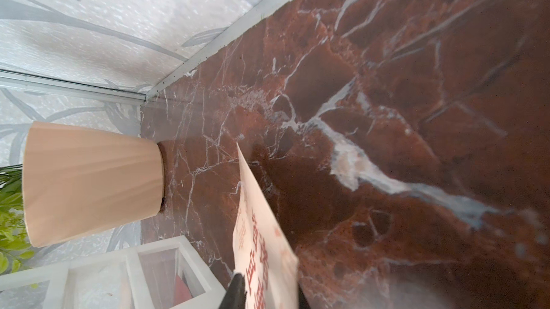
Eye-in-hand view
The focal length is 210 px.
How far in the gripper's pointing direction does the flower pot at [91, 172] lie beyond the fingertips?
Answer: Looks like 8.8 inches.
Say whether the flower pot at [91, 172] is left of the gripper.
Answer: yes
